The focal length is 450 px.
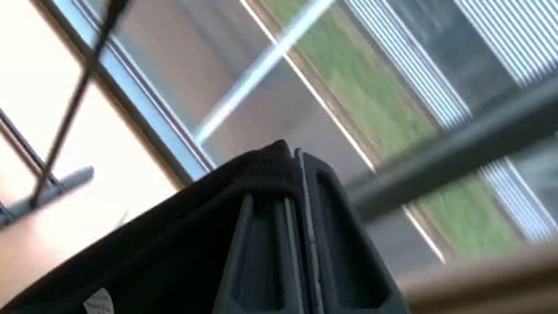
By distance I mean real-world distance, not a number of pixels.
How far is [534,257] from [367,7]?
63.1 cm

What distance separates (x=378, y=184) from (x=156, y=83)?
89.9 cm

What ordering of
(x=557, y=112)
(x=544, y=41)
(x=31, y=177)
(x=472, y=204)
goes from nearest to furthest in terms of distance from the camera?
1. (x=557, y=112)
2. (x=544, y=41)
3. (x=472, y=204)
4. (x=31, y=177)

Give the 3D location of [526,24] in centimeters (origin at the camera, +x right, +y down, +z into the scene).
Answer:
(47.1, -25.2, 90.2)

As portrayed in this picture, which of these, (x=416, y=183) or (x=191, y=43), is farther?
(x=191, y=43)

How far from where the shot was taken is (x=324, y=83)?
1208 millimetres

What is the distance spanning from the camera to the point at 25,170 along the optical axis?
124.9 centimetres

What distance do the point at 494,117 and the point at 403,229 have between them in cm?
41.3

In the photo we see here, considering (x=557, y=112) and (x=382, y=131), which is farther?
(x=382, y=131)

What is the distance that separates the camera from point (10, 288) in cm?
108.5

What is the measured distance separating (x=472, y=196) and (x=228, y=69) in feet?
2.514

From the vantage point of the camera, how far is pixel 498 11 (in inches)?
36.20

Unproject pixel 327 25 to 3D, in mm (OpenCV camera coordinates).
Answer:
(114, -318, 1135)

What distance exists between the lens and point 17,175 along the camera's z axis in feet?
4.033

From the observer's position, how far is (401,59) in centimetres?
106.6

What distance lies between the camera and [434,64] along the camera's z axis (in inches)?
40.58

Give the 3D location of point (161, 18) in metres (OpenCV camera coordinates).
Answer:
(-0.376, -0.434, 1.438)

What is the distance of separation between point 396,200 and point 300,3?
53.7 cm

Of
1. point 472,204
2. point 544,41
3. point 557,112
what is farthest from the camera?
point 472,204

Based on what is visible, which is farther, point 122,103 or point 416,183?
point 122,103

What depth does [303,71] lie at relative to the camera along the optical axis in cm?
122.9

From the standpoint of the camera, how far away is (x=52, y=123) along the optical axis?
53.56 inches

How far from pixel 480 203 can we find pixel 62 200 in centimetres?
111.1
